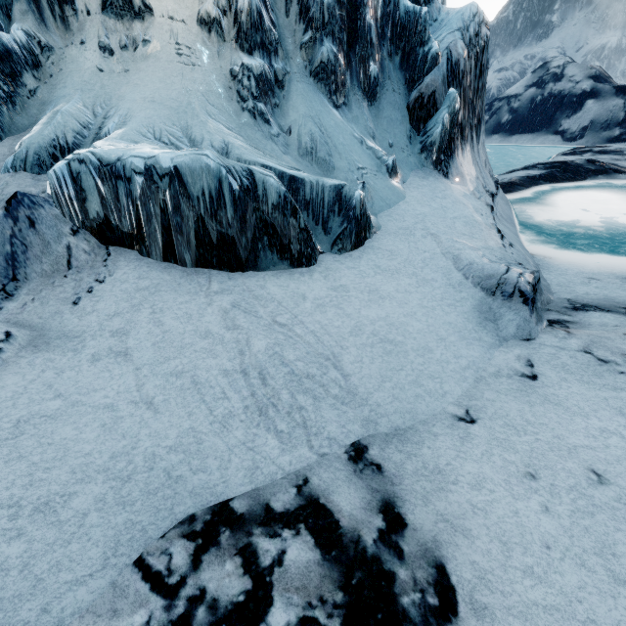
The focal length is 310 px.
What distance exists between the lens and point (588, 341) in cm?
445

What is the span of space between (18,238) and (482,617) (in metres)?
5.64

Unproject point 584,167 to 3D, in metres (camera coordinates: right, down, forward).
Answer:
(13.64, -7.30, 15.73)

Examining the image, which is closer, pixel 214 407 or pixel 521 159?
pixel 214 407

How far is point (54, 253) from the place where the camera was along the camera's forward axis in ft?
12.6

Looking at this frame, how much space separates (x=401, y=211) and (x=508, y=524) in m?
5.93

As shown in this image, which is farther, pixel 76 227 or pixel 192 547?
pixel 76 227

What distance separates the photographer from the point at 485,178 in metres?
10.6

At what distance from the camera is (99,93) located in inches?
212

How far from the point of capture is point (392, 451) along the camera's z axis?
10.3 ft

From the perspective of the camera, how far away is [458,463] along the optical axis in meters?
3.06

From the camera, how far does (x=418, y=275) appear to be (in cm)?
544

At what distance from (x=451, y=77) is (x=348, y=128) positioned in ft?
12.9

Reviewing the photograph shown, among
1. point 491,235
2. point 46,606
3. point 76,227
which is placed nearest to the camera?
point 46,606

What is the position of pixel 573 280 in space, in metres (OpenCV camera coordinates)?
(5.66, -0.71, 6.80)

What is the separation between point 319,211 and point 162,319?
10.0 ft

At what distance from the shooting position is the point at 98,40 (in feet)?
18.3

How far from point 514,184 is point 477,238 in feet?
35.0

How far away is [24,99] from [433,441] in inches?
307

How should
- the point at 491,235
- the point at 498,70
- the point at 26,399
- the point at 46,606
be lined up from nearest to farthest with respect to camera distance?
1. the point at 46,606
2. the point at 26,399
3. the point at 491,235
4. the point at 498,70

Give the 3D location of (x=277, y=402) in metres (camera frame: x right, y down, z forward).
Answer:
(-0.38, 0.95, 3.31)

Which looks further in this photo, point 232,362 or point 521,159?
point 521,159

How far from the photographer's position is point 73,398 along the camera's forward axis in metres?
2.95
